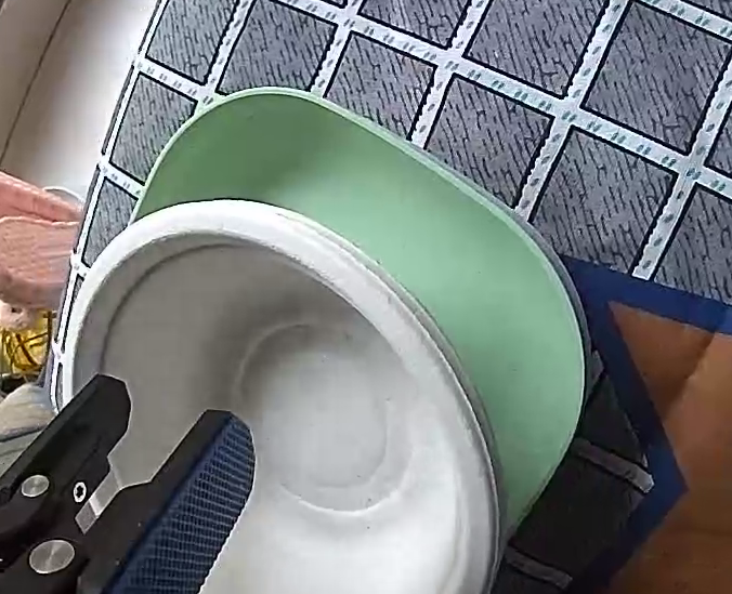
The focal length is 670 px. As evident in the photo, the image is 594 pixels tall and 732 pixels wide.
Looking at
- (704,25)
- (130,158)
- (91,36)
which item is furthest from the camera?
(91,36)

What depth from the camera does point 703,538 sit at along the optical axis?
0.552 feet

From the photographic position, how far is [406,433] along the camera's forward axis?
0.591 ft

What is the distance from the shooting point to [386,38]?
0.642 feet

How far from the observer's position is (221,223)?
147 millimetres

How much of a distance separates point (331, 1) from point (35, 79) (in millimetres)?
955

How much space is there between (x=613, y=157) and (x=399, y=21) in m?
0.08

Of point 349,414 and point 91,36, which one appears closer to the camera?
point 349,414

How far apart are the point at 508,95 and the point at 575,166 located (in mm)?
28

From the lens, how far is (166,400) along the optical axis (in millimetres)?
191

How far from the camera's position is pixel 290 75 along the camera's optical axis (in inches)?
8.32

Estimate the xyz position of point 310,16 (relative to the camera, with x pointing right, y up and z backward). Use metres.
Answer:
(-0.021, 0.090, -0.206)

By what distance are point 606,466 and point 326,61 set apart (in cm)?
15.1

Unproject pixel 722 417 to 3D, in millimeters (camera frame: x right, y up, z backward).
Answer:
(96, -35, -163)

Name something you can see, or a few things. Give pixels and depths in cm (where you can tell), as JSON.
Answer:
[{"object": "white bowl", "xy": [328, 448], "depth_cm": 19.4}, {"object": "green plate", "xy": [404, 208]}]

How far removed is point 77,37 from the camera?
0.91 m

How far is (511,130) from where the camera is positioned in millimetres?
181
